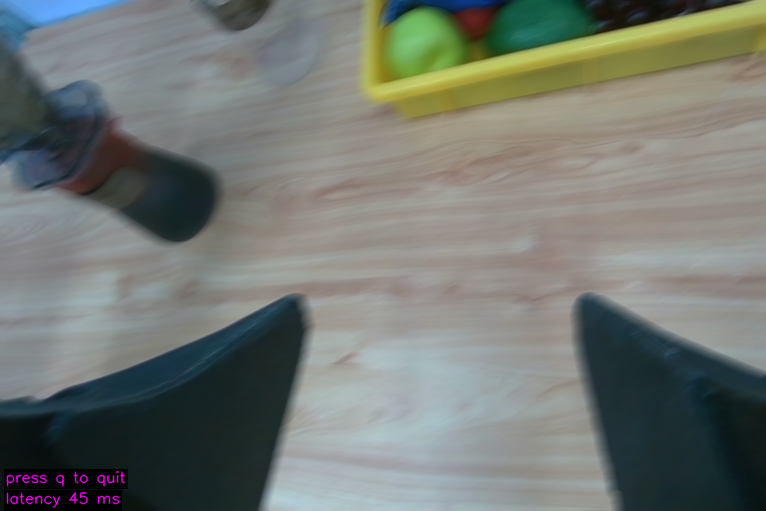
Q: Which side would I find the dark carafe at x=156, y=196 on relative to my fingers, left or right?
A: left
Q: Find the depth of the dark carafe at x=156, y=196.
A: 425 millimeters
